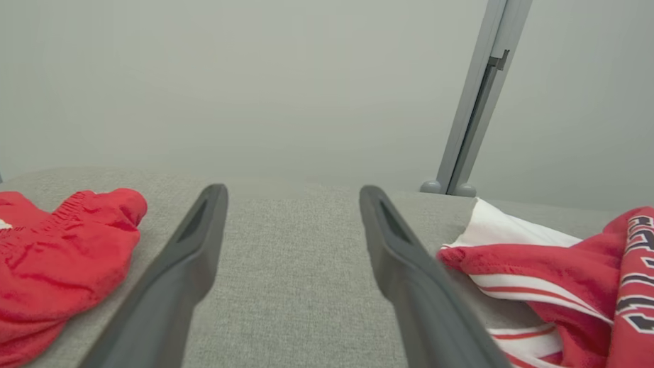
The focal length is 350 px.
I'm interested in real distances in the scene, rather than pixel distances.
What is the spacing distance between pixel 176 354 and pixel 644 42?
0.81 m

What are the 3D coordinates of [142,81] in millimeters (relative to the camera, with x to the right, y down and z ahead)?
(-348, -192, 625)

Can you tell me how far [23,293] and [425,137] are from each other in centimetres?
62.7

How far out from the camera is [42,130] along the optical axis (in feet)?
2.20

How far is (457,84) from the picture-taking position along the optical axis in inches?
24.66

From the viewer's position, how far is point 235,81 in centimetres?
62.5

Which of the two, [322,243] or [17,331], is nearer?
[17,331]

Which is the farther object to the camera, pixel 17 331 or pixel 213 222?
pixel 17 331

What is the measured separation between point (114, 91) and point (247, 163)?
0.29 meters

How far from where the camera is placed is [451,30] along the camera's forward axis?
58.4 centimetres

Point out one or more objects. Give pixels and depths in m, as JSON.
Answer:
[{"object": "jersey", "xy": [616, 310], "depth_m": 0.206}]

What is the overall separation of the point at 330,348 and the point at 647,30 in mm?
733

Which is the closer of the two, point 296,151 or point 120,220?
point 120,220

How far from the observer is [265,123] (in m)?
0.66

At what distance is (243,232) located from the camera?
0.998ft

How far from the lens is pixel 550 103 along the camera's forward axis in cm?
64.1

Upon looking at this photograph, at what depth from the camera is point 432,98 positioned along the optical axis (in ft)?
2.10

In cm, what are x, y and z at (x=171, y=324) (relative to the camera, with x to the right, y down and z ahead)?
(-3.0, 2.7, 6.5)
